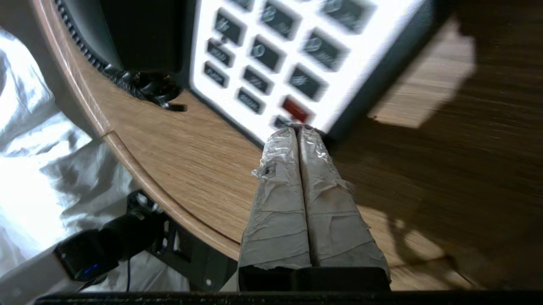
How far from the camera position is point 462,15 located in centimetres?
9.8

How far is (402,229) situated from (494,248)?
4.0 cm

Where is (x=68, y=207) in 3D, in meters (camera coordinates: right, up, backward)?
(-0.440, -0.116, -0.592)

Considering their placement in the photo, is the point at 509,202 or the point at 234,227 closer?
the point at 509,202

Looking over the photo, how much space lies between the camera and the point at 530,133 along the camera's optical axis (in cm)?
10.0

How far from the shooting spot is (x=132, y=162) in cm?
27.4

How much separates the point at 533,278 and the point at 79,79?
0.353 meters

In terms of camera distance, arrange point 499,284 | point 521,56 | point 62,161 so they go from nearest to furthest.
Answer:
point 521,56 → point 499,284 → point 62,161

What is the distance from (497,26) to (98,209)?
749 millimetres

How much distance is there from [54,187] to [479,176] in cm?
70.8

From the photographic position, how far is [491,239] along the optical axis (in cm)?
12.4

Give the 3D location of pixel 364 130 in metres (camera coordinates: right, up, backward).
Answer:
(0.047, 0.012, -0.136)

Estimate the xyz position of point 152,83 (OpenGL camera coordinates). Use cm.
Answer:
(-7.8, 4.7, -18.0)

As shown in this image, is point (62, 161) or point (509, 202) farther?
point (62, 161)

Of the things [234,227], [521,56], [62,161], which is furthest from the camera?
[62,161]

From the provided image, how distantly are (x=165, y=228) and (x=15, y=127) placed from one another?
0.315 m

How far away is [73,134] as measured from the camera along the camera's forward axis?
507 millimetres

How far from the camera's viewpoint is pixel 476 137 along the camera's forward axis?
111 millimetres

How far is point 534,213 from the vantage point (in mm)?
110

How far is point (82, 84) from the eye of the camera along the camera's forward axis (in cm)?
25.9

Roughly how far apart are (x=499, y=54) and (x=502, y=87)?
13mm

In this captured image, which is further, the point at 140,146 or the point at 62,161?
the point at 62,161

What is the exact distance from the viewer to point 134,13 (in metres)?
0.110
